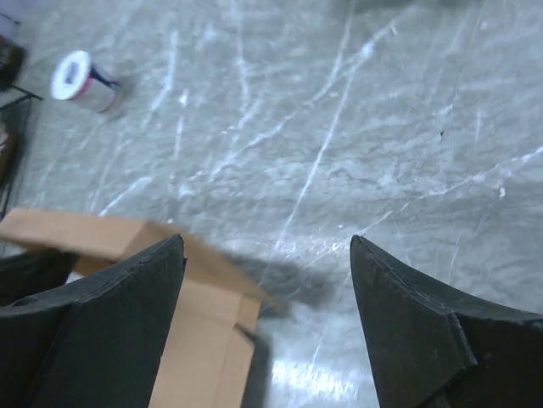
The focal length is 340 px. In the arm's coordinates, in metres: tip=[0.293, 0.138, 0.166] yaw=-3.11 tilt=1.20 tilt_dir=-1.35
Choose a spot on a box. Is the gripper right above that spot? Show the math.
Box: at (208, 352)
Going straight down, the gripper lands at: (355, 269)
Gap right in the picture ~ -0.141 m
Gap up in the picture ~ -0.074 m
Picture right, in the arm's axes = (cos(yaw), sin(yaw)) = (cos(-3.11), sin(-3.11)) = (-1.000, -0.032)
Picture up, in the arm's axes = (-sin(yaw), cos(yaw)) = (0.032, -1.000)
Move = gap right * picture right + gap up * picture up = -0.141 * (-1.000, -0.032) + (-0.074) * (0.032, -1.000) = (0.139, 0.079) m
Goal = tip + move = (0.293, 0.138) + (0.139, 0.079) = (0.432, 0.217) m
Length of the move = sqrt(0.139**2 + 0.079**2) = 0.160 m
Lined up (within 0.02 m)? 0.160 >= 0.02, so no
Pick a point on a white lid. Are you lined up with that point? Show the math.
White lid: at (72, 71)
Going straight down, the gripper lands at: (355, 269)
Gap right in the picture ~ -0.346 m
Gap up in the picture ~ 0.266 m
Picture right, in the arm's axes = (cos(yaw), sin(yaw)) = (cos(-3.11), sin(-3.11)) = (-1.000, -0.032)
Picture up, in the arm's axes = (-sin(yaw), cos(yaw)) = (0.032, -1.000)
Move = gap right * picture right + gap up * picture up = -0.346 * (-1.000, -0.032) + 0.266 * (0.032, -1.000) = (0.355, -0.255) m
Goal = tip + move = (0.293, 0.138) + (0.355, -0.255) = (0.648, -0.117) m
Length of the move = sqrt(0.355**2 + (-0.255)**2) = 0.437 m
Lined up (within 0.02 m)? 0.437 >= 0.02, so no
